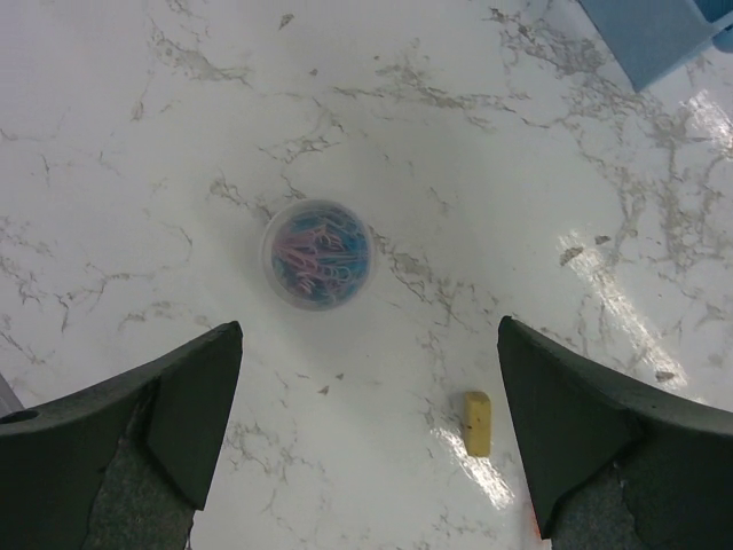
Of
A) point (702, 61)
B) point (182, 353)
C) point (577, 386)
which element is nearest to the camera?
point (577, 386)

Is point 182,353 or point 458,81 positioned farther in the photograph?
point 458,81

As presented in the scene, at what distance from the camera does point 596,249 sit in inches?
10.56

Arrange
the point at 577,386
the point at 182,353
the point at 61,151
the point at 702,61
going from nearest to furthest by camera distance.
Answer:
the point at 577,386, the point at 182,353, the point at 702,61, the point at 61,151

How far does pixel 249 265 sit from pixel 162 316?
67mm

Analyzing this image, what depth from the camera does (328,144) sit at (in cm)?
27.9

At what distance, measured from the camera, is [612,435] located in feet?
0.258

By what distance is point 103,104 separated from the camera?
11.35 inches

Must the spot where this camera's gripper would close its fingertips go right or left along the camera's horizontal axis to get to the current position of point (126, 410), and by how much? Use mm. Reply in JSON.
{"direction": "left", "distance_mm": 43}

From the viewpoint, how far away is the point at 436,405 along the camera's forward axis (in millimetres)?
276

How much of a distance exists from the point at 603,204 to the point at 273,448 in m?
0.253

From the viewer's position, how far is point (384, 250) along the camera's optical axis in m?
0.277

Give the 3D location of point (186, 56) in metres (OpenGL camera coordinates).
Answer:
(-0.120, 0.141, -0.284)

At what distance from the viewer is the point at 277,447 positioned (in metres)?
0.283

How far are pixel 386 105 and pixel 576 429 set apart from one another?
0.231 m

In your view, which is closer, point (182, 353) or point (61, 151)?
point (182, 353)

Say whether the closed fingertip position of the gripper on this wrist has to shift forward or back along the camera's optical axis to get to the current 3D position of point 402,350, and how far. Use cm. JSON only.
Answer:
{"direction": "forward", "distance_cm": 12.8}

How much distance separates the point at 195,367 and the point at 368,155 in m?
0.197

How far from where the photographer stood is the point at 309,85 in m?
0.279

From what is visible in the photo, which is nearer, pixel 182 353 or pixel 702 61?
pixel 182 353

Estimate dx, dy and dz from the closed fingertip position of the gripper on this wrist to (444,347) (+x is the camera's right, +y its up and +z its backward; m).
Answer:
(0.046, -0.025, -0.126)

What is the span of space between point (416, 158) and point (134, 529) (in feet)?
0.777

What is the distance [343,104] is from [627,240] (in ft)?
0.626

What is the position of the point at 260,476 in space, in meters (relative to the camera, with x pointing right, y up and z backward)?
(-0.072, -0.127, -0.284)

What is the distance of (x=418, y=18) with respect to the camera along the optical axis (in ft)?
0.898

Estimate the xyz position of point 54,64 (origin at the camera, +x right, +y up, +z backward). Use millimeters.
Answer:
(-209, 139, -290)

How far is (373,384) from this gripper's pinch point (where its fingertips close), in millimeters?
138
